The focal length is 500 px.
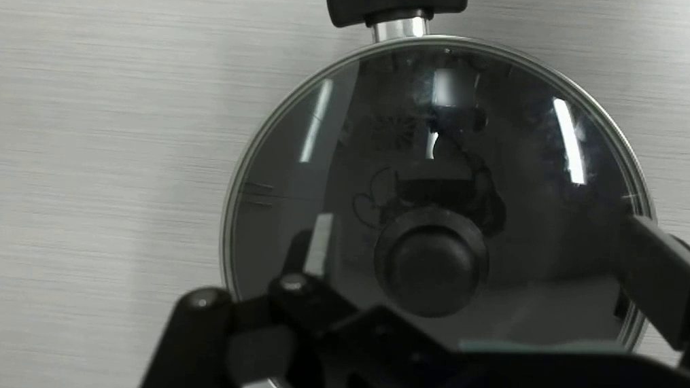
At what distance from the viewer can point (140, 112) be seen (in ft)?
1.388

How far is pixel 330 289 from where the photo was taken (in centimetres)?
11.6

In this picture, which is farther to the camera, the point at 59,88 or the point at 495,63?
the point at 59,88

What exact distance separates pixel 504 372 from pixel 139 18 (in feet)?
1.375

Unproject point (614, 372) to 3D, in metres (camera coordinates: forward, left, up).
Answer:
(0.089, -0.049, -0.033)

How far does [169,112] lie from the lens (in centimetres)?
42.0

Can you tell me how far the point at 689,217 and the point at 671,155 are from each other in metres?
0.051

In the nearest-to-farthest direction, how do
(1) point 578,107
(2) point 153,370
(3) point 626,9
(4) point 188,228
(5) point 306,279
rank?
(2) point 153,370, (5) point 306,279, (1) point 578,107, (3) point 626,9, (4) point 188,228

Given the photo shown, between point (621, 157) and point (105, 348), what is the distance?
42.8 cm

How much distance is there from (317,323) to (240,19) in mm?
353

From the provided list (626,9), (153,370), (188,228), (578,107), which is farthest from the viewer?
(188,228)

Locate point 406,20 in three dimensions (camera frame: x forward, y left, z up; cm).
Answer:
(28.6, -3.6, 10.1)

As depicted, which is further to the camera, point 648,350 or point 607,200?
point 648,350

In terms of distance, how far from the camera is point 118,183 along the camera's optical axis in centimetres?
43.2

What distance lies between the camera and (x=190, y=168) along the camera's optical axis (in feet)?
1.386

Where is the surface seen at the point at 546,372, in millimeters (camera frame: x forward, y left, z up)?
(90, -37, -33)

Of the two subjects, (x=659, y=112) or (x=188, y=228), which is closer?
(x=659, y=112)

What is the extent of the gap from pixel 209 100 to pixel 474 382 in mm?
376

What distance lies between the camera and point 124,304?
0.443 meters

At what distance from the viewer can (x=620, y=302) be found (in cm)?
26.7

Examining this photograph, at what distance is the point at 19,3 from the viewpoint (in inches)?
16.86

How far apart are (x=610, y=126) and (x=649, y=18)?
0.170m

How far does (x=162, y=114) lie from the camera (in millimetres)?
421
